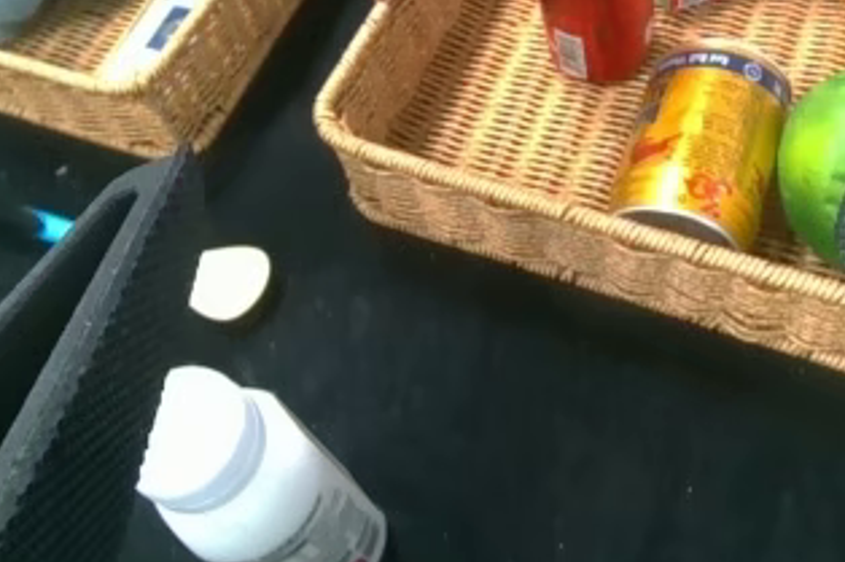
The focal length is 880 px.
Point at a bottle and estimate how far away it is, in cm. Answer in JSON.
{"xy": [259, 490], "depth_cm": 26.6}
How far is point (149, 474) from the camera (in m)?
0.247
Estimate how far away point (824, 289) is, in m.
0.327
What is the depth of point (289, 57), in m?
0.525
